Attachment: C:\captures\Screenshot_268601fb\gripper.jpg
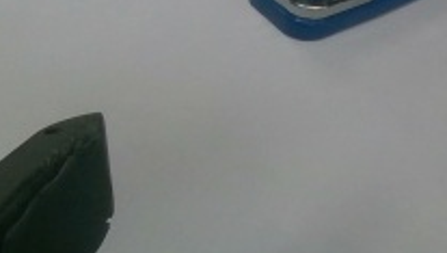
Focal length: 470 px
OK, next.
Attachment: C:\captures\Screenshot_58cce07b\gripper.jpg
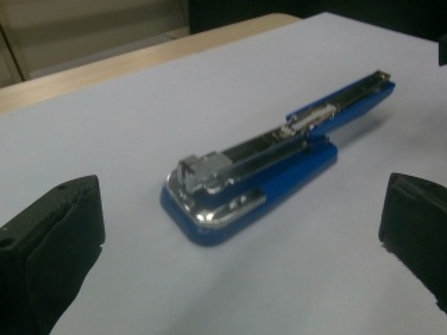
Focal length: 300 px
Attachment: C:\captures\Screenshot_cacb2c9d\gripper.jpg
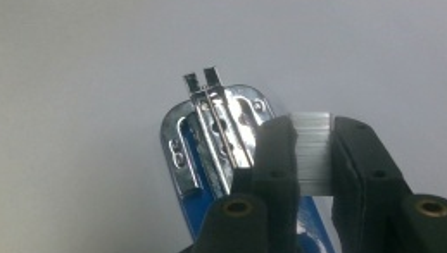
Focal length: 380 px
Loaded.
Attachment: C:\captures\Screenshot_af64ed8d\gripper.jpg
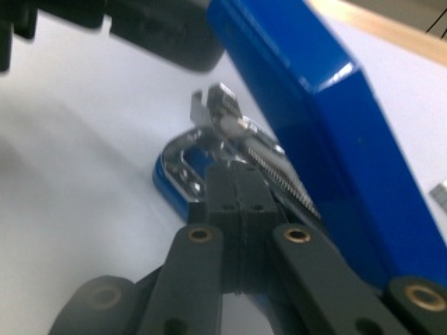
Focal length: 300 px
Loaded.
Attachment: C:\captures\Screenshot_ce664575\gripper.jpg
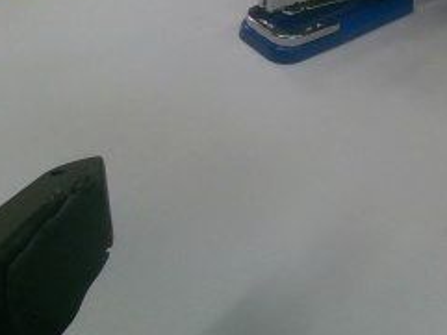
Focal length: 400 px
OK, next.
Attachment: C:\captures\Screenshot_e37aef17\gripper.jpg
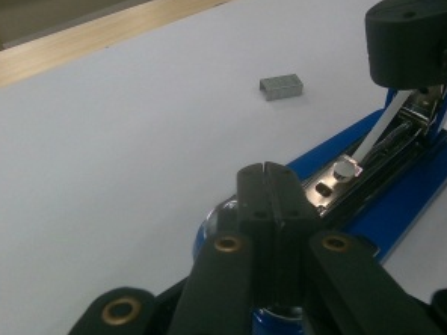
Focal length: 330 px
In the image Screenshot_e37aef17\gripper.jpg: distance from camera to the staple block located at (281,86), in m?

About 0.199 meters from the camera.

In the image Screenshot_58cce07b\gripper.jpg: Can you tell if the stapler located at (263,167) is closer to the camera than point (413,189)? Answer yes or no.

No

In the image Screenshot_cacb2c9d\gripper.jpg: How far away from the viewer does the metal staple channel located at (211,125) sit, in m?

0.169 meters, roughly.

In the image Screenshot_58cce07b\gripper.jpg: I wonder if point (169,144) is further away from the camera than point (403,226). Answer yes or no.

Yes

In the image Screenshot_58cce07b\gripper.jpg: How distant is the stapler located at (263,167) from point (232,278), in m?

Close to 0.071 meters.

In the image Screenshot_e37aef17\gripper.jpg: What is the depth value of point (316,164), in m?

It's about 0.147 meters away.

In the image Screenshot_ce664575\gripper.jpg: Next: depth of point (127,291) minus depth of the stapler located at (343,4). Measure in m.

Looks like -0.113 meters.

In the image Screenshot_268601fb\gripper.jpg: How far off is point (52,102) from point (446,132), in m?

Straight line: 0.169 meters.

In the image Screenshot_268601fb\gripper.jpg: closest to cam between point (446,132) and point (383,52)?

That would be point (446,132).

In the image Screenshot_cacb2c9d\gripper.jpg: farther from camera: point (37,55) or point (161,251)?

That would be point (37,55).

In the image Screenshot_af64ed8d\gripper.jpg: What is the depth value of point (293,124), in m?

0.081 meters.

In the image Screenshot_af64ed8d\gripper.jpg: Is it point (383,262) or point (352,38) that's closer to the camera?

Point (383,262), I think.

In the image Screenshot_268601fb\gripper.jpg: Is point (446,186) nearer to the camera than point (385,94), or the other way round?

The closer one is point (446,186).

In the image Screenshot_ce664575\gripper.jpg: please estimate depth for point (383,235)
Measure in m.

The depth is 0.165 meters.

